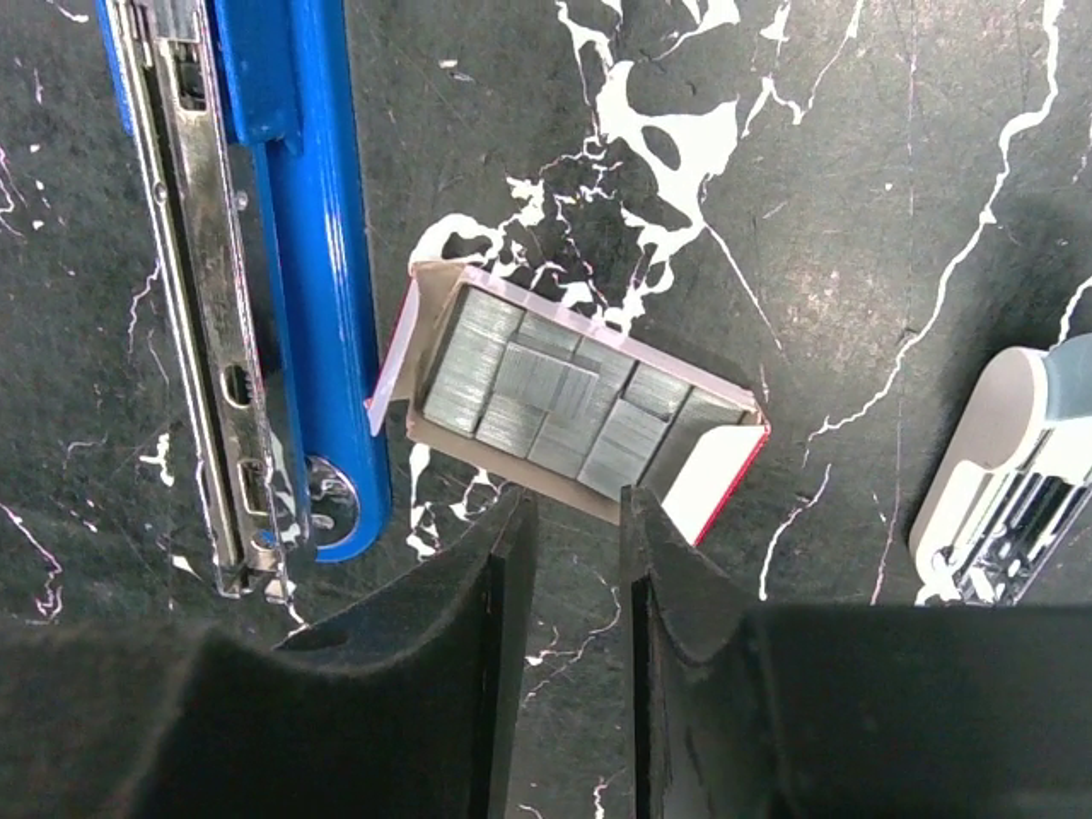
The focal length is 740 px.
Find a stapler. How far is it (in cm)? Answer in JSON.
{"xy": [231, 67], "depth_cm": 11.4}
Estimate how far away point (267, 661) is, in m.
0.041
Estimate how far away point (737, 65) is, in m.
0.135
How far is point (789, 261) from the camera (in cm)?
15.1
